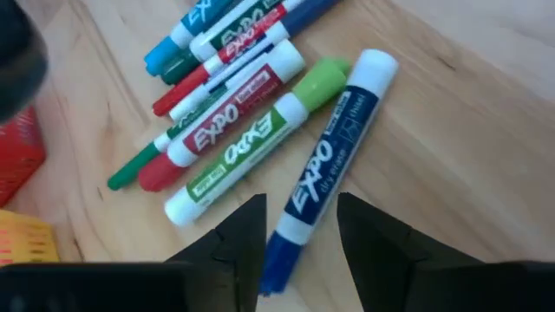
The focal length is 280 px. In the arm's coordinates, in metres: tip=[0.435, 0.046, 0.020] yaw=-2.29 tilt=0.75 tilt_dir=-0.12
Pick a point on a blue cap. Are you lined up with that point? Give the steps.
Blue cap: pixel (284, 258)
Spot straight below the gripper: (318, 210)
Offset right in the image ≈ -0.017 m
Offset up in the image ≈ -0.022 m
Image right, in the arm's axes = (cos(yaw), sin(yaw)) = (cos(-2.29), sin(-2.29)) = (-0.659, -0.752)
Image up, in the arm's axes = (-sin(yaw), cos(yaw)) = (0.752, -0.659)
Move = offset right × image right + offset up × image up = -0.017 × (-0.659, -0.752) + (-0.022) × (0.752, -0.659) = (-0.005, 0.027) m
Goal = tip + move = (0.435, 0.046) + (-0.005, 0.027) = (0.430, 0.073) m
Length of the move = √((-0.005)² + 0.027²) = 0.027 m
Lined up (within 0.02 m)? 0.027 ≥ 0.02, so no
